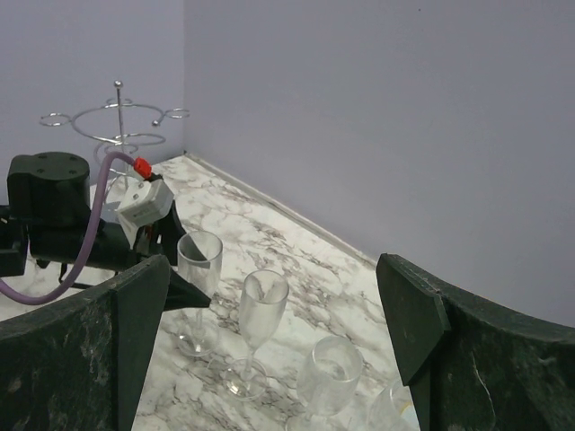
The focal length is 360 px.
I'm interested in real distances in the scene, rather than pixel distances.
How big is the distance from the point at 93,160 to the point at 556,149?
3.097 feet

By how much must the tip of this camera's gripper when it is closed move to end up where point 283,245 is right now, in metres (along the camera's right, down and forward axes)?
(-0.006, 0.045, 0.644)

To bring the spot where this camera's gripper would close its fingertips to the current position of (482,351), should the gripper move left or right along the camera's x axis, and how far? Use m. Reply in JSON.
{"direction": "right", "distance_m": 0.046}

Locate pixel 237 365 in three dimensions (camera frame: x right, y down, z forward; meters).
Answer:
(-0.080, 0.231, 0.547)

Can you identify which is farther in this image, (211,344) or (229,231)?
(229,231)

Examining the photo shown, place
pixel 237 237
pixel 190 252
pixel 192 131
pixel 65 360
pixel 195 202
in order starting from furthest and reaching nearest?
1. pixel 192 131
2. pixel 195 202
3. pixel 237 237
4. pixel 190 252
5. pixel 65 360

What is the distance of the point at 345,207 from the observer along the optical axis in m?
0.82

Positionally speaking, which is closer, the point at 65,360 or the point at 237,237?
the point at 65,360

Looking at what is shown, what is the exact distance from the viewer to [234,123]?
0.92 m

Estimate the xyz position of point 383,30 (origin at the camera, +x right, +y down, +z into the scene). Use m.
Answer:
(0.166, -0.331, 0.620)

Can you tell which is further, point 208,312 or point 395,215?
point 395,215

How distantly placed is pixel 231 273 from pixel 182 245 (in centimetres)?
27.5

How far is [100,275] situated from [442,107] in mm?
677

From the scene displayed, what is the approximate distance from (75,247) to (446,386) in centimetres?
40.1

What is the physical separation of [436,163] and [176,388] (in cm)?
57.8

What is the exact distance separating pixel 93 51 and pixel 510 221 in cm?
88.6

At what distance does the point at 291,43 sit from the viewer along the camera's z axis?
2.403ft

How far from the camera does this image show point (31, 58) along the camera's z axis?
0.65 m

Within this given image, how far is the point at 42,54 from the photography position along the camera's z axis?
0.66 meters

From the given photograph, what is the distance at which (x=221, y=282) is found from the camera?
2.209ft

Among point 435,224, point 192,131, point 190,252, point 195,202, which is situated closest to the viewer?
point 190,252

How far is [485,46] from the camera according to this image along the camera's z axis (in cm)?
54.3

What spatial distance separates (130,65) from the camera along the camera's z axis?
0.82 m

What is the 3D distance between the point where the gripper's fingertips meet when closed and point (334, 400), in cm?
31.1

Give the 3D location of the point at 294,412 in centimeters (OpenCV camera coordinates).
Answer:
(0.7, 28.1, 50.5)

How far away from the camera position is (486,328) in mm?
71

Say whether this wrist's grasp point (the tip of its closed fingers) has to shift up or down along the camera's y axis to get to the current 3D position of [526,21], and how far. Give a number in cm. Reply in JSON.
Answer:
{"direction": "up", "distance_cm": 30.0}
